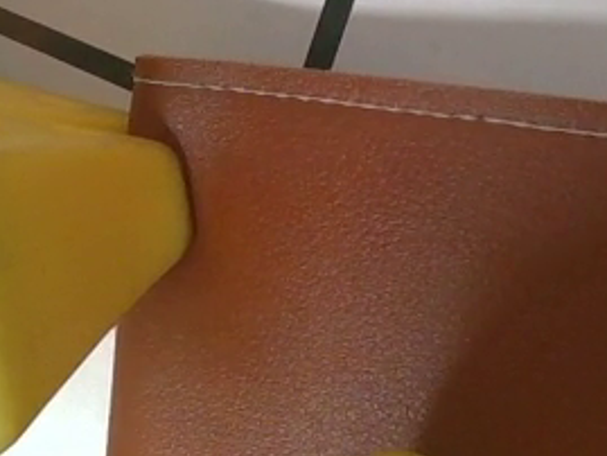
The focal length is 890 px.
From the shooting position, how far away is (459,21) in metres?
0.109

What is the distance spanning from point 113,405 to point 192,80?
0.046 metres

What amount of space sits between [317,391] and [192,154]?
33mm

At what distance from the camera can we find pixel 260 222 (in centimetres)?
10.9

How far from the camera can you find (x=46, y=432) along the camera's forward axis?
144mm

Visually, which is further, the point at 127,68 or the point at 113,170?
the point at 127,68

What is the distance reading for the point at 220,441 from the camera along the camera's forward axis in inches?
4.54

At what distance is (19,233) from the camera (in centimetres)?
9.3

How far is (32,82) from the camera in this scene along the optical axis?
0.450 feet

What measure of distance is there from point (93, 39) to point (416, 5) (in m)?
0.050

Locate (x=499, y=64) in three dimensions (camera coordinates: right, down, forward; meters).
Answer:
(0.024, -0.020, 0.108)

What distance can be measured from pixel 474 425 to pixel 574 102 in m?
0.036

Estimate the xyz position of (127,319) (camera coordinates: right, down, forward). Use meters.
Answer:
(-0.023, 0.012, 0.120)

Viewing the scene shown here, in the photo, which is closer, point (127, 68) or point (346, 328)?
point (346, 328)

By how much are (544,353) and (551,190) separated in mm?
17

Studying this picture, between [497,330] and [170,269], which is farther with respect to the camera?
[170,269]

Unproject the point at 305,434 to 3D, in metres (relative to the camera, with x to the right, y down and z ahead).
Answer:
(0.000, 0.025, 0.109)

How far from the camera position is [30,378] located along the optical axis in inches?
3.85

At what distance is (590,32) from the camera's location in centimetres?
10.3

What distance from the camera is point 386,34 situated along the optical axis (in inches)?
4.46

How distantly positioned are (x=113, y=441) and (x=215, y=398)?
0.062 ft
